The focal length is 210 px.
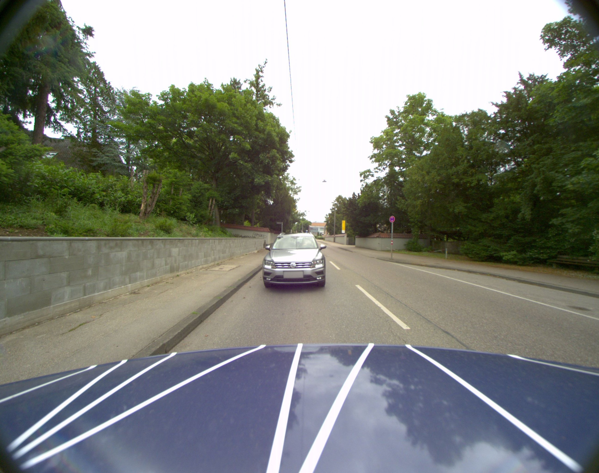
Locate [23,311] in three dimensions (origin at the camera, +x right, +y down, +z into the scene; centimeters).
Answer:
(-391, 102, 296)

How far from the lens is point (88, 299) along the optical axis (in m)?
3.87

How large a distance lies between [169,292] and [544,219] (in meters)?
18.3

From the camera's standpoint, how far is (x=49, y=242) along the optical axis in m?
4.36

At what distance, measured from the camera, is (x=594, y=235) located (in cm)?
815

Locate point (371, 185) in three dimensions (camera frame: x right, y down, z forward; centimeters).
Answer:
(795, -596, 2359)

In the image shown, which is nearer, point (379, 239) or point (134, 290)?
point (134, 290)

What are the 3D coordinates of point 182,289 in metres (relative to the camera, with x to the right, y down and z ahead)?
(-3.28, 1.39, 5.83)

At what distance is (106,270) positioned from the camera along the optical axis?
13.9ft

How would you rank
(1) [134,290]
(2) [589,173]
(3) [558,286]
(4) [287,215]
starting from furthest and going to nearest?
(4) [287,215]
(3) [558,286]
(2) [589,173]
(1) [134,290]

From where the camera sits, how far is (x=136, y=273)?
4979 mm

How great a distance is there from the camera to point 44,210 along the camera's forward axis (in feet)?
17.0

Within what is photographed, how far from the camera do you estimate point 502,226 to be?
43.7 feet

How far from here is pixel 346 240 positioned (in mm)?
41103

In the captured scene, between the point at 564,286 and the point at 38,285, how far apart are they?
45.3 feet

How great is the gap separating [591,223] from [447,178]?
6.25 metres

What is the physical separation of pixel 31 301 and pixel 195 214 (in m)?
10.4

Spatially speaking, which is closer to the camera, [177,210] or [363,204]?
[177,210]

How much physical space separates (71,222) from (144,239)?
1.89 meters

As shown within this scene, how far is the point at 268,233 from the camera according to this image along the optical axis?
962 inches

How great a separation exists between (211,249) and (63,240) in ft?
15.5

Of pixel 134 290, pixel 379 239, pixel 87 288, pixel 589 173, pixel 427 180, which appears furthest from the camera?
pixel 379 239

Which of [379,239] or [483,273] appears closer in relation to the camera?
[483,273]
